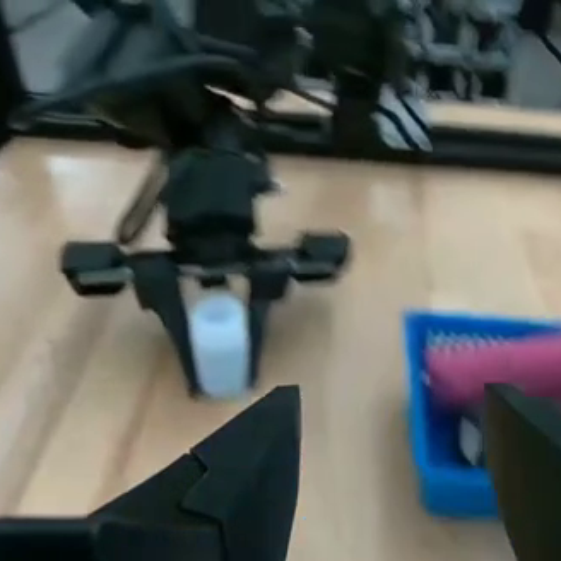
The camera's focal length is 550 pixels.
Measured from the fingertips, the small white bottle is 24.1 centimeters away.
